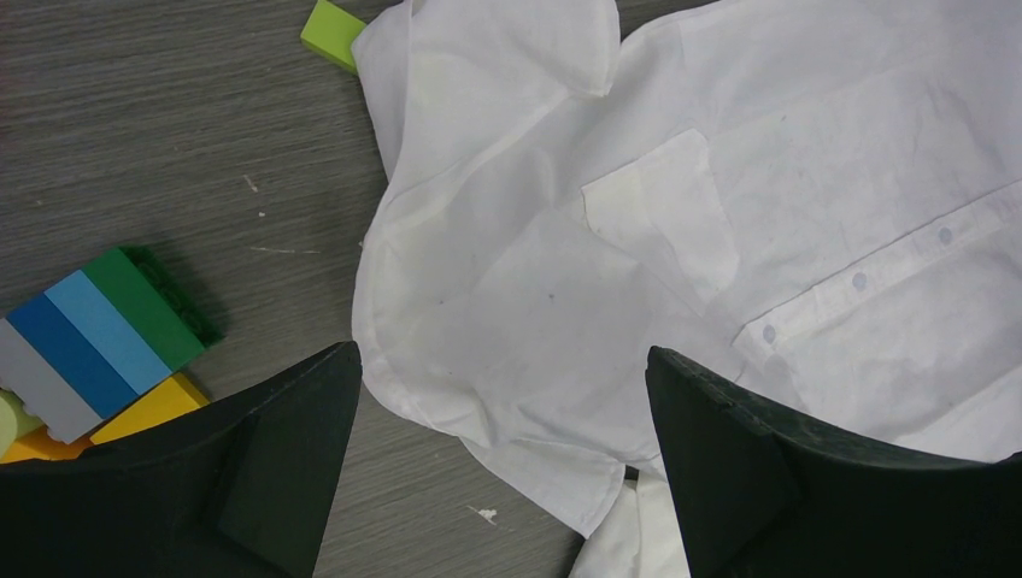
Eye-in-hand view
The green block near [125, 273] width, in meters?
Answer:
0.03
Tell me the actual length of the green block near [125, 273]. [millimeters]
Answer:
63
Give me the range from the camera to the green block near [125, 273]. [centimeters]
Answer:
25
